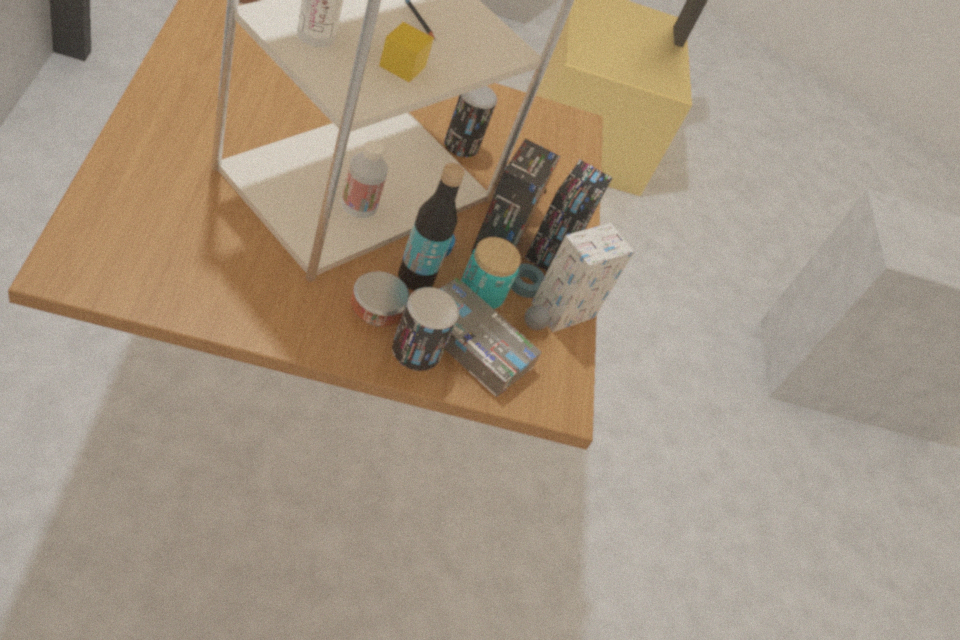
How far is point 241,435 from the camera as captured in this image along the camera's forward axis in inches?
86.66

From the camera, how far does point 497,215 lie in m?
1.500

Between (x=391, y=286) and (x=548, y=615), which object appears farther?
(x=548, y=615)

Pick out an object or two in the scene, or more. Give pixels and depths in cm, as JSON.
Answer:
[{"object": "jar", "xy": [492, 270], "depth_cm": 143.4}]

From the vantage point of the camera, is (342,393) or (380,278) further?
(342,393)

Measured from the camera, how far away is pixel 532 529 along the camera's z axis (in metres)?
2.265

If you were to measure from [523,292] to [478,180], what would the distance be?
26.4 centimetres

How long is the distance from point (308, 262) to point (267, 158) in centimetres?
22.6

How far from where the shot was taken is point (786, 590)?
7.746ft

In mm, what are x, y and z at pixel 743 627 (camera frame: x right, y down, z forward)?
(623, 727, 2262)

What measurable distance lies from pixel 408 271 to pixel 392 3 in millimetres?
399

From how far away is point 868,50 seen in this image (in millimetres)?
3830

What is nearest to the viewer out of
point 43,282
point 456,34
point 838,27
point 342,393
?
point 43,282

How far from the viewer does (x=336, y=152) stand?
1248 millimetres

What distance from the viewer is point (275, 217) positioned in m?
1.482

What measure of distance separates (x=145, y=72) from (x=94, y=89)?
128.1 centimetres

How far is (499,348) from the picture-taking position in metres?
1.411

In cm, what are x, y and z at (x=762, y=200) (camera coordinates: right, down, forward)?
(98.7, -41.7, 334.2)
